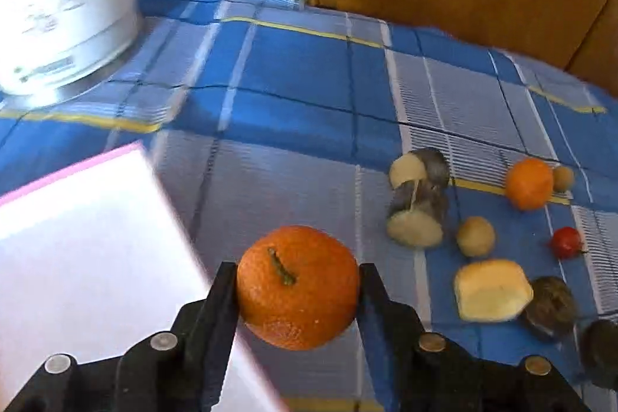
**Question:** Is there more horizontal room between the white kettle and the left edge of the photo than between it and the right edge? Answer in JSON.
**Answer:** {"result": "no"}

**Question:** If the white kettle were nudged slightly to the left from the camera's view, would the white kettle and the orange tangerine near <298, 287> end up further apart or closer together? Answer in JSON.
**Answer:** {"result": "further apart"}

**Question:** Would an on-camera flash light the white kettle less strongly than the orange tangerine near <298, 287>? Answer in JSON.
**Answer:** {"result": "yes"}

